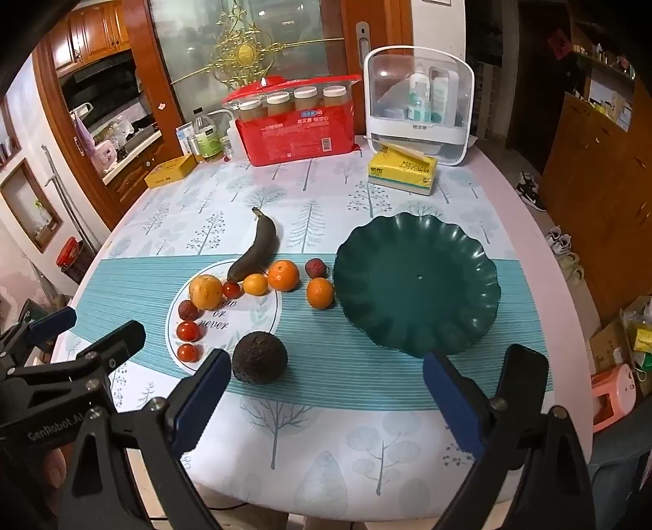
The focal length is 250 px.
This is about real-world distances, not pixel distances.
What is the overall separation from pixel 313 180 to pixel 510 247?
0.43m

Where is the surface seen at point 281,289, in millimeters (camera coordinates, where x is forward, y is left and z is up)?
(340, 62, -13)

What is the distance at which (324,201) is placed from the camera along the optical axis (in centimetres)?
47.2

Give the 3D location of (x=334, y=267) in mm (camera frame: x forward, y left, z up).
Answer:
(335, -11, 17)

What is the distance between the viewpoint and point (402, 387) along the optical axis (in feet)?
0.84

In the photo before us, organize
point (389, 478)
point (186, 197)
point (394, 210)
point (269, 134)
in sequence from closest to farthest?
1. point (389, 478)
2. point (394, 210)
3. point (269, 134)
4. point (186, 197)

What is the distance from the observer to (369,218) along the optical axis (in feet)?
1.41

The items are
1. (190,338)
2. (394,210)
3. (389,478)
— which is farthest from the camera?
(394,210)

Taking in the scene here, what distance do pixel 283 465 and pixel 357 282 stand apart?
0.25 metres

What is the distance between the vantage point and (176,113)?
0.61 m

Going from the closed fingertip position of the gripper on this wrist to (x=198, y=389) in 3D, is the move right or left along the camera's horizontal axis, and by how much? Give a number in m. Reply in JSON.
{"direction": "left", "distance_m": 0.050}

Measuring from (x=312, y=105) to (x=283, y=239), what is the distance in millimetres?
338

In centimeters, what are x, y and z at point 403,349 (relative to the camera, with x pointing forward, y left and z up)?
(26.0, -8.5, -7.7)

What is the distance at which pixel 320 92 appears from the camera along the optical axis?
457mm

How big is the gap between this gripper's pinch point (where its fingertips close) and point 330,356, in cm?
17.1

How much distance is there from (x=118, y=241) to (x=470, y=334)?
2.704 feet

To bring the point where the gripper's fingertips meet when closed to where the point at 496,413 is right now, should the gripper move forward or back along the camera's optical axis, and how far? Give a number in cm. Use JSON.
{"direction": "back", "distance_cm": 6.9}

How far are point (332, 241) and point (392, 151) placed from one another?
0.24 m

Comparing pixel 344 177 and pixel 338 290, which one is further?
pixel 344 177

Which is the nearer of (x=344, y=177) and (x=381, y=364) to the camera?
(x=381, y=364)

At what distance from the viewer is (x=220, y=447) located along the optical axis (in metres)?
0.23

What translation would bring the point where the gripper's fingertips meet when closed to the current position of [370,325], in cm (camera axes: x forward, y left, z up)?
(15.9, -5.1, -1.7)

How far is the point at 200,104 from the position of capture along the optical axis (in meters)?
0.62

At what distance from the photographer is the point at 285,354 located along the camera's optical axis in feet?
0.85

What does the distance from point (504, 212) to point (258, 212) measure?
49.3 cm

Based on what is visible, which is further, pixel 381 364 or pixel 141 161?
pixel 141 161

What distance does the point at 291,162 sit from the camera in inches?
23.33
